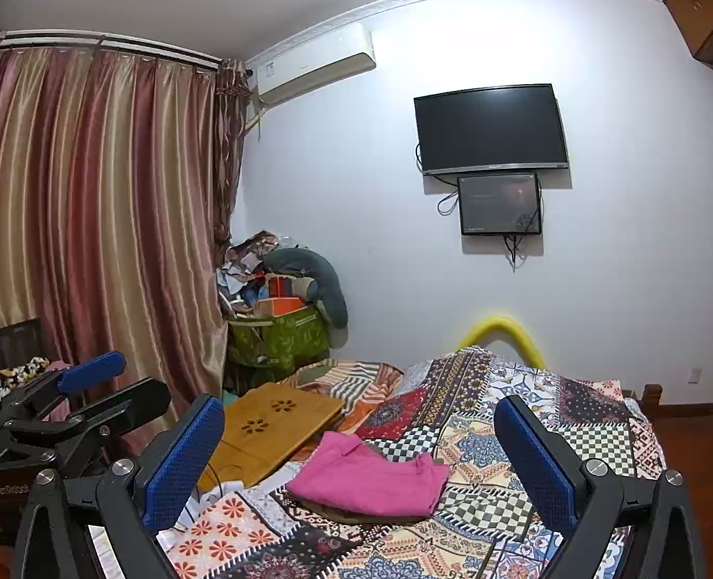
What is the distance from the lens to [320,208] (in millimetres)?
1934

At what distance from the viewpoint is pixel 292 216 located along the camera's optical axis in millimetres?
2039

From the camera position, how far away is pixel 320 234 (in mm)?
1958

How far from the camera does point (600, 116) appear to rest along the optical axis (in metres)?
1.062

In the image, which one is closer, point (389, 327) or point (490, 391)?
point (490, 391)

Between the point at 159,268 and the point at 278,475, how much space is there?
1.449 metres

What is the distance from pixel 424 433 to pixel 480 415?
0.147 m

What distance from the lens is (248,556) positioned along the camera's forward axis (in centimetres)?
33.1

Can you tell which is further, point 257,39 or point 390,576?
point 257,39

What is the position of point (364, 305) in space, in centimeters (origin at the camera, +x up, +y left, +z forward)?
(-9.3, -4.4, 189.0)

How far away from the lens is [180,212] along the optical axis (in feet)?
5.453

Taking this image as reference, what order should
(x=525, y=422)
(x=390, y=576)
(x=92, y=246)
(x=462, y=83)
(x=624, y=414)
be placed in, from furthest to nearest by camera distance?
1. (x=462, y=83)
2. (x=92, y=246)
3. (x=624, y=414)
4. (x=390, y=576)
5. (x=525, y=422)

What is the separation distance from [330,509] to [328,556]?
99 millimetres

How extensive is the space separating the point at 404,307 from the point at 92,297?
5.427 ft

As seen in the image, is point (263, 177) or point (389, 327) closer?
point (389, 327)

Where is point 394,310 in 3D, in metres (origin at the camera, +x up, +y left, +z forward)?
(-0.114, -0.214, 1.798)

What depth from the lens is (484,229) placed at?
4.657 ft

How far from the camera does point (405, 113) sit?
61.65 inches

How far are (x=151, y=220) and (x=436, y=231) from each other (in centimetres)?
155.0

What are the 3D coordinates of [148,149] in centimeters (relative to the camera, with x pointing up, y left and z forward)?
(84.2, 120.7, 147.7)

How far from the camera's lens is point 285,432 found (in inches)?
31.70

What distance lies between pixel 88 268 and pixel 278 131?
1.488m

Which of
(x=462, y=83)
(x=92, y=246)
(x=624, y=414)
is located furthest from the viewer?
(x=462, y=83)
